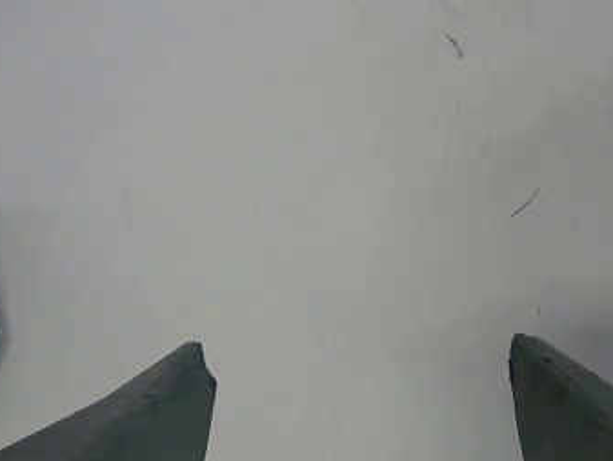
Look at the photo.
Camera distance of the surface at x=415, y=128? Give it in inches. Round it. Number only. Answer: 10
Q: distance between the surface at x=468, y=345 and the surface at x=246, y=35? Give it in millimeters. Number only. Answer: 191
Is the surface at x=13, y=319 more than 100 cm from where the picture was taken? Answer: no
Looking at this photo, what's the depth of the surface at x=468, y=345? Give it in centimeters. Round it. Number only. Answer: 24
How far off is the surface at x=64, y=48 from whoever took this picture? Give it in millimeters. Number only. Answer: 485
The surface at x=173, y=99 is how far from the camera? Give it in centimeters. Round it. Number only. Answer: 38
